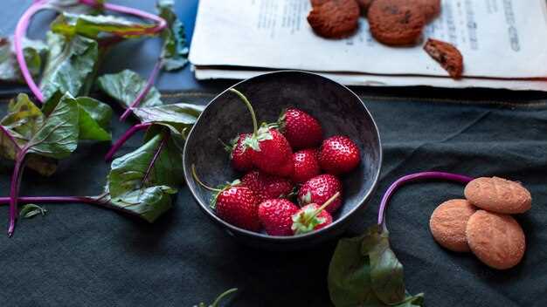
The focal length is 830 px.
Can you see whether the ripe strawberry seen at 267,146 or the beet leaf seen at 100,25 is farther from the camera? beet leaf
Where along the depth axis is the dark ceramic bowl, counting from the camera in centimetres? 60.4
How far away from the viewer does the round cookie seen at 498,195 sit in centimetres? 55.4
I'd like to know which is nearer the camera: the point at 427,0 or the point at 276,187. point at 276,187
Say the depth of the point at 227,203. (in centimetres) 53.7
